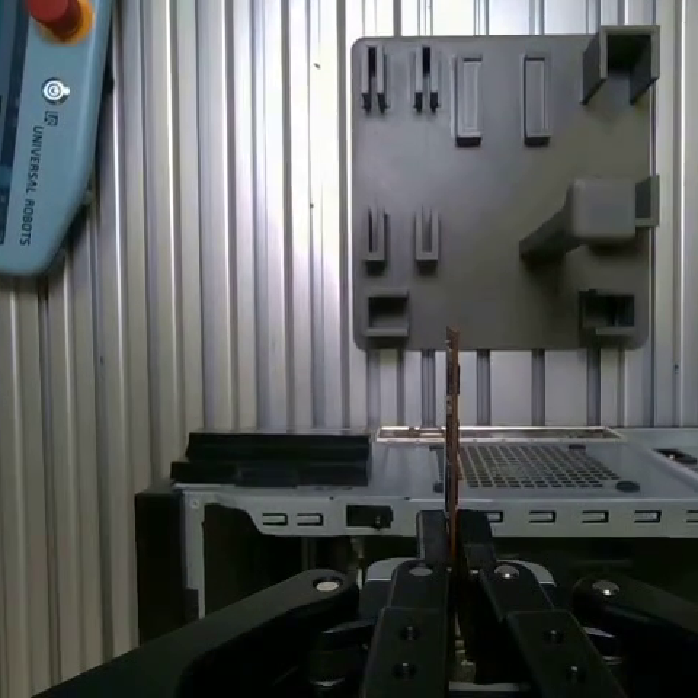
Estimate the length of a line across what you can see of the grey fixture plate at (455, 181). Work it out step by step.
True span: about 21.5 cm
Opposite edges: (504, 37), (504, 349)
Apparent span = 349 - 37 = 312 px
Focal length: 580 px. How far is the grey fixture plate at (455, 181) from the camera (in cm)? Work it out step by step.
Distance from the camera = focal length * true span / apparent span = 580 * 21.5 / 312 = 40.0 cm
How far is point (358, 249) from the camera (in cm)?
39.7
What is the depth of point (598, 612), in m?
0.110
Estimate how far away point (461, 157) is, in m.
0.397
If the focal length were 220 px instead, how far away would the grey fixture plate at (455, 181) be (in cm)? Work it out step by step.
Distance from the camera = focal length * true span / apparent span = 220 * 21.5 / 312 = 15.2 cm
